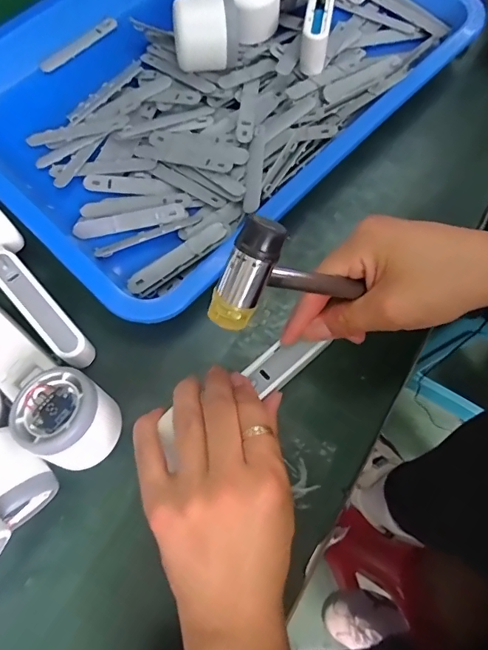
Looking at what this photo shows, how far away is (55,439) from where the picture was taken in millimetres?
278

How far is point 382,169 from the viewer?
43.3cm

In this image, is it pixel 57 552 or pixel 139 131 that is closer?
pixel 57 552

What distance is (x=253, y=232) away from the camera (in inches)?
8.70

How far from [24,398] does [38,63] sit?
0.350 metres

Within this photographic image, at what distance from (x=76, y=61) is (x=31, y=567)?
1.534 ft

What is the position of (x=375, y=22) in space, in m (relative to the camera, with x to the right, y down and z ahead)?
(0.138, -0.319, 0.478)

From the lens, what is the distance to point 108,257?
0.380 metres

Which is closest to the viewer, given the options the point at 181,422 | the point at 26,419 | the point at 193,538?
the point at 193,538

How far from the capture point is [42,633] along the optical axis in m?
0.308

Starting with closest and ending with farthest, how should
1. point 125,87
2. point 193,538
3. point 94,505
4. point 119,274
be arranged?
point 193,538
point 94,505
point 119,274
point 125,87

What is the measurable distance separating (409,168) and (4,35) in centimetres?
40.7

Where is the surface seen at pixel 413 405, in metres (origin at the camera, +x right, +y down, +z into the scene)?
(0.401, 0.190, 1.089)

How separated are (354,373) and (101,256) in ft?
0.753

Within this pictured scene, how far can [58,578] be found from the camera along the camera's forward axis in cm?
31.7

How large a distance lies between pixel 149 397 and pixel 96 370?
0.048 meters

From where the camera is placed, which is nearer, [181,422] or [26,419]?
[181,422]

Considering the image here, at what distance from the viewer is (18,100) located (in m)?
0.439

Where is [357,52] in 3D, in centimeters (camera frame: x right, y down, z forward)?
(11.4, -27.6, 45.8)

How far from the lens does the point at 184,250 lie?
1.239 feet

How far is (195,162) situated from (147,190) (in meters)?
0.050

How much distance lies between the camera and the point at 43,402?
0.293 m

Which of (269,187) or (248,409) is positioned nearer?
(248,409)
